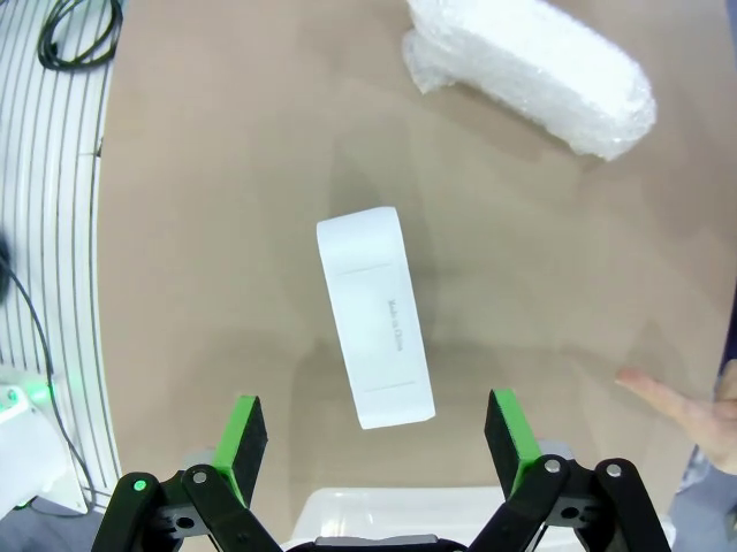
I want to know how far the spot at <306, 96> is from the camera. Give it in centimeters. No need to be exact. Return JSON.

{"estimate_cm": 28}

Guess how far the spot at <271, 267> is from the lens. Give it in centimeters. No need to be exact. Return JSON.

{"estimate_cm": 30}

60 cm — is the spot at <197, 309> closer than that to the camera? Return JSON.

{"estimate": true}

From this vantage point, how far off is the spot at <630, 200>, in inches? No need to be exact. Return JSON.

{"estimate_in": 12}

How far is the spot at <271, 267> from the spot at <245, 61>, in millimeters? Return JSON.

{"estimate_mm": 160}

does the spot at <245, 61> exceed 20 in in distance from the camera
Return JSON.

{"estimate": false}

